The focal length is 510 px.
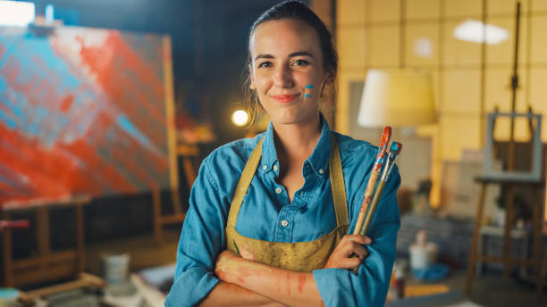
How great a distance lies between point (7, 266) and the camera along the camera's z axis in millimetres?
3658

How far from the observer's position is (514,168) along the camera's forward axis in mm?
3787

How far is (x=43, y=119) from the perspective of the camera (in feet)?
12.6

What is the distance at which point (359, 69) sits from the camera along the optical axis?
5863 millimetres

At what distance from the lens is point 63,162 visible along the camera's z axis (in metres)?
3.98

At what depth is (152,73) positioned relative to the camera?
4613 mm

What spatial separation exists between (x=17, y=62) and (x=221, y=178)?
3.17 m

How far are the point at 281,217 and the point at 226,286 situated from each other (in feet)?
0.58

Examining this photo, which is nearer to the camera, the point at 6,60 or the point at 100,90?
the point at 6,60

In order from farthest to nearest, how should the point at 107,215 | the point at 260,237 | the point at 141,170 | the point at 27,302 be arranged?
the point at 107,215 → the point at 141,170 → the point at 27,302 → the point at 260,237

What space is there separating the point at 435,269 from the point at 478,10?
2.75 m

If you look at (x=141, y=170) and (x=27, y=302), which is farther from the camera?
(x=141, y=170)

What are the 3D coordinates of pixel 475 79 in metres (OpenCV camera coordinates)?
(2.05, -0.74, 5.13)

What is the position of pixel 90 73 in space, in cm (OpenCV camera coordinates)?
(-149, -65, 414)

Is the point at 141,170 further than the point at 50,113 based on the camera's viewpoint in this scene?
Yes

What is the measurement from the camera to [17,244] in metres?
4.62

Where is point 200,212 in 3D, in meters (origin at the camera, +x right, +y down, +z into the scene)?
(-0.15, 0.12, 1.04)

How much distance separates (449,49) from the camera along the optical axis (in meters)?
5.27

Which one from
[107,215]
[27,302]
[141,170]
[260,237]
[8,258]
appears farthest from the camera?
[107,215]

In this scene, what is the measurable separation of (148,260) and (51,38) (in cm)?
213

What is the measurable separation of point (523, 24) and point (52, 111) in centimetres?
426

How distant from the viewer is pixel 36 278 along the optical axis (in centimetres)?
382

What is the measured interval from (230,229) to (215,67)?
589cm
